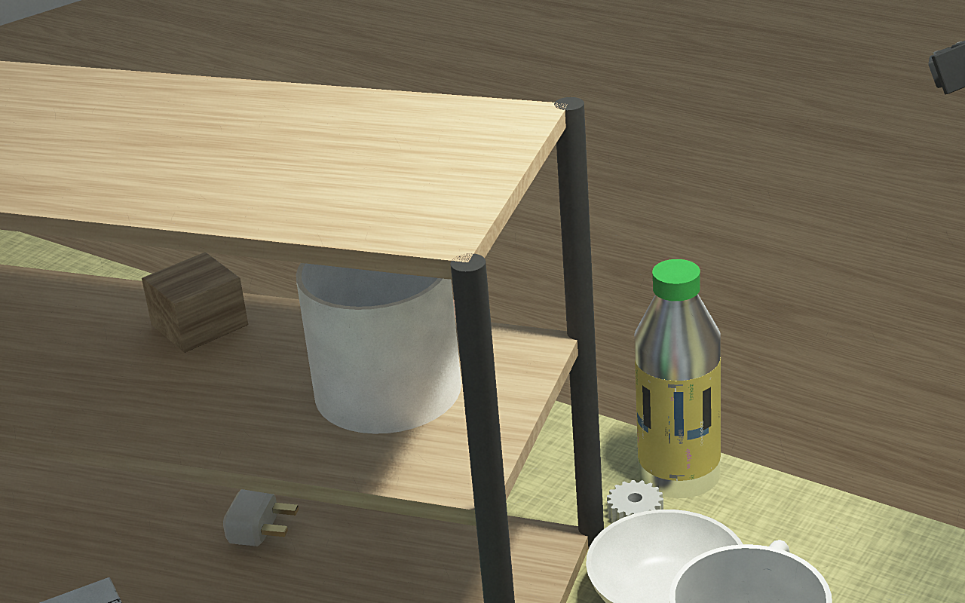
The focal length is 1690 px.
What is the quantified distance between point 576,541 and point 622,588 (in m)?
0.049

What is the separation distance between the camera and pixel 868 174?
2.776 m

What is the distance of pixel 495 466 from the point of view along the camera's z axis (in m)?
0.853

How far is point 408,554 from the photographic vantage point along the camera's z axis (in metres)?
1.087

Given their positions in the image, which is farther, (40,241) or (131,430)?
(40,241)

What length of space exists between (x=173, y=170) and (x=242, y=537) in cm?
29.7

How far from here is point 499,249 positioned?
2.660 metres

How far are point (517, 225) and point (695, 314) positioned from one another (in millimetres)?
1655

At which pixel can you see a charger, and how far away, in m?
(255,518), 1.094 m

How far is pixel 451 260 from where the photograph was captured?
0.800 m

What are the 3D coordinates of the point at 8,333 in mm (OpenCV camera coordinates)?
(-299, 20, 1063)

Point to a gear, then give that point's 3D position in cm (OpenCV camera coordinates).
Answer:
(632,500), at (10.0, 13.2, 112.2)

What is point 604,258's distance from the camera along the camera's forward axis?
2611 millimetres

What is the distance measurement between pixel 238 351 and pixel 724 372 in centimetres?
139.1

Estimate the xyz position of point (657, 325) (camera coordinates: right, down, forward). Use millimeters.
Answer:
(111, 15, 1075)

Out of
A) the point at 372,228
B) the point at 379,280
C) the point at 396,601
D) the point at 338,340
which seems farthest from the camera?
the point at 396,601

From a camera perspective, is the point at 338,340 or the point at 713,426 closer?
the point at 338,340

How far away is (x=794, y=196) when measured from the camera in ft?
8.966

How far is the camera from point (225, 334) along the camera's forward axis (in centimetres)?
104.1
